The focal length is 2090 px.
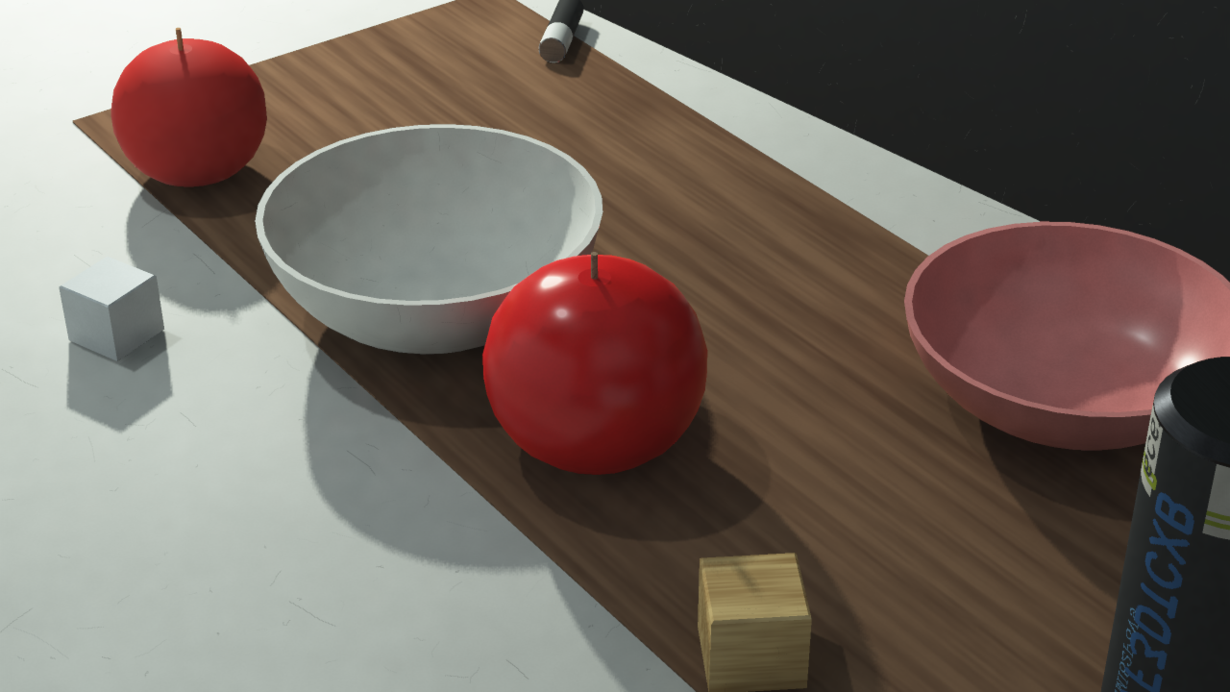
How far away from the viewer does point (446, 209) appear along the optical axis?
0.911 m

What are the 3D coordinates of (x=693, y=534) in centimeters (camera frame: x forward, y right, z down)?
(75.7, 2.8, 6.9)

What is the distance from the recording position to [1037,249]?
859 mm

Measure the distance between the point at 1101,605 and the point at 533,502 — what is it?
0.208 metres

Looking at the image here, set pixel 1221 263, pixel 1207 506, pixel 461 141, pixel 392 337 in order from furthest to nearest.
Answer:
pixel 1221 263 > pixel 461 141 > pixel 392 337 > pixel 1207 506

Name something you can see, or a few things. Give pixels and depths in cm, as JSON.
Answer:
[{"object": "bowl", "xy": [423, 230], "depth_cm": 90.9}, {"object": "block", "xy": [111, 308], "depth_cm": 83.5}]

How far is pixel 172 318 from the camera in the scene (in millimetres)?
874

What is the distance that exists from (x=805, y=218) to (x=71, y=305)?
32.2 cm

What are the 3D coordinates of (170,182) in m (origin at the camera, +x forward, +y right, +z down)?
(0.942, -0.201, -0.074)

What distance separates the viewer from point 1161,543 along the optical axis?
0.611 metres

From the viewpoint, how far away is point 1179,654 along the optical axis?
2.048ft

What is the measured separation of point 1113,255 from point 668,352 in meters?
0.218

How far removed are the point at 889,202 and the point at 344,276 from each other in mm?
251

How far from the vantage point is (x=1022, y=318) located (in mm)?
855

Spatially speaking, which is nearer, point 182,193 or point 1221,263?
point 182,193

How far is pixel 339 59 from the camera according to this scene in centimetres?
106.4

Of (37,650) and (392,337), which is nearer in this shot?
(37,650)

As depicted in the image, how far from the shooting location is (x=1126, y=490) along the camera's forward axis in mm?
778
